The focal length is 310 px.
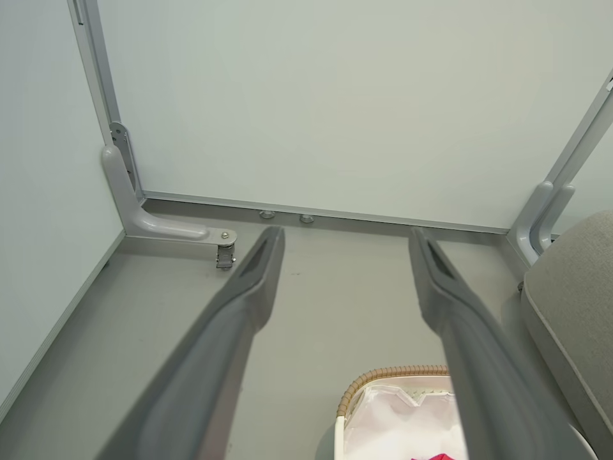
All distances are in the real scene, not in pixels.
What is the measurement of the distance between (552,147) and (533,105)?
4.44 inches

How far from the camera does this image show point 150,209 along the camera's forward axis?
75.3 centimetres

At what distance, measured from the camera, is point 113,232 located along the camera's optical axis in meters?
0.606

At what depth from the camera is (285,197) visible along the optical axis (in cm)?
74.6

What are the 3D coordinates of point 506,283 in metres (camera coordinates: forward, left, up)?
(0.689, -0.469, -0.126)

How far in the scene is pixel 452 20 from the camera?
504mm

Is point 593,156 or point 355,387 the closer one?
point 355,387

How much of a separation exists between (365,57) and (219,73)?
0.843 feet

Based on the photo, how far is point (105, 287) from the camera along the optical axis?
1.869 feet

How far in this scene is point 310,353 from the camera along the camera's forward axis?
526 millimetres

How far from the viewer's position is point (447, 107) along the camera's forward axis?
59.2 centimetres

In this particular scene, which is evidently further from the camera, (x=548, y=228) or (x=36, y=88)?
(x=548, y=228)

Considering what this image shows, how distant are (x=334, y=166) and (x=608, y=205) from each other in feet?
2.197

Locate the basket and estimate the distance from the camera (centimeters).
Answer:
(375,380), 37.0 centimeters

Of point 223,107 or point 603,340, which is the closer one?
point 603,340

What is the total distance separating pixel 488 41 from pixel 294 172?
0.432 metres

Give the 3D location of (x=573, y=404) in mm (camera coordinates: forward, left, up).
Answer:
(446, -434, -284)

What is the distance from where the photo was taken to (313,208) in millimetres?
762
